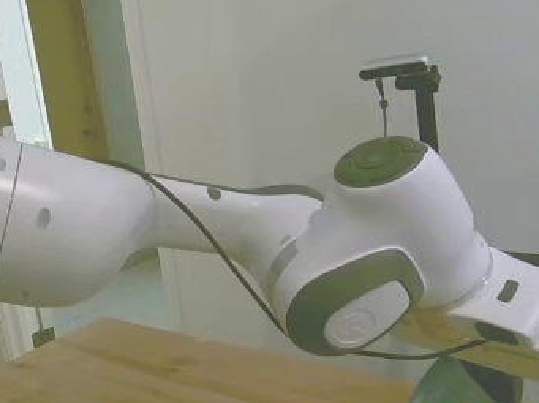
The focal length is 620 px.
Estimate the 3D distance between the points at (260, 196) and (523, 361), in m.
0.264
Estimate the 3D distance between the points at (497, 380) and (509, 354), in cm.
7.9
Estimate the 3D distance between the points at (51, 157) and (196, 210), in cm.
16.2
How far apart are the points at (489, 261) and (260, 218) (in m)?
0.189
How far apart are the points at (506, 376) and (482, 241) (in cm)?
16.1
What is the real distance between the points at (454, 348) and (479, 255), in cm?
13.0
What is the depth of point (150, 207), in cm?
49.0
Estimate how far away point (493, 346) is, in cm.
54.0
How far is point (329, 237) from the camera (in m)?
0.464
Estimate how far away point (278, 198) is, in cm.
56.2
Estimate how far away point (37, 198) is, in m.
0.377
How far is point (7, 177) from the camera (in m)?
0.377
